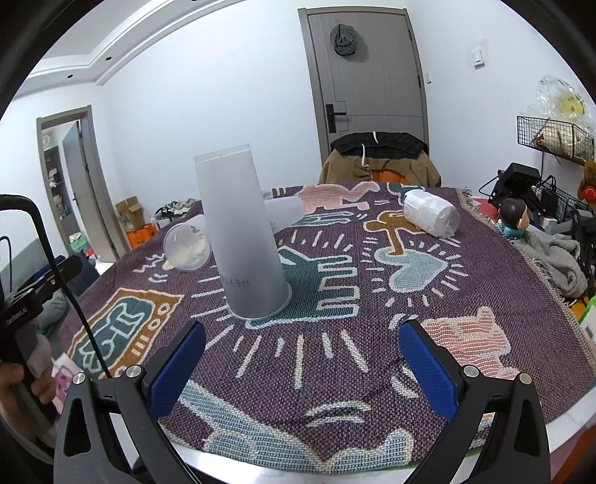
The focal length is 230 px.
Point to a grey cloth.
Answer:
(551,257)

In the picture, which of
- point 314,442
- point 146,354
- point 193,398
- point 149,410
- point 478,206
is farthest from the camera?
point 478,206

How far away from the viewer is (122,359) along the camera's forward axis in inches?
8.09

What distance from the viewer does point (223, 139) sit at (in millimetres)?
1692

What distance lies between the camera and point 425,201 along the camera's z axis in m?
0.352

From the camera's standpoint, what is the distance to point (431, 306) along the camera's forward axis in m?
0.228

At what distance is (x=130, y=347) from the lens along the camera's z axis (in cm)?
22.4

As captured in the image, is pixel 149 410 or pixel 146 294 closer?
pixel 149 410

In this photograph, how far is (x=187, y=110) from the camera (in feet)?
5.119

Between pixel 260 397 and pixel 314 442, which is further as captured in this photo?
pixel 260 397

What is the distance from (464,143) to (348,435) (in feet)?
4.740

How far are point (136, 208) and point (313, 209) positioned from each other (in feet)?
8.167

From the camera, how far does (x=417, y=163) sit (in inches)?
35.95

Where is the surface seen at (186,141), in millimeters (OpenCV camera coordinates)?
(-1056, -1052, 1720)

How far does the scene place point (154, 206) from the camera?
6.964 ft

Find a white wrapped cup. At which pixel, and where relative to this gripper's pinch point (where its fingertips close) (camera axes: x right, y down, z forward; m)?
(428,218), offset (0.217, -0.101, 0.217)

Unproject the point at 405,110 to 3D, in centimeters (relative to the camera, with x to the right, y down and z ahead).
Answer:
(81.1, -113.1, 138.8)

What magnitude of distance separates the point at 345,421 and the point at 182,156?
89.70 inches

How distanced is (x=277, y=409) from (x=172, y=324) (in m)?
0.184
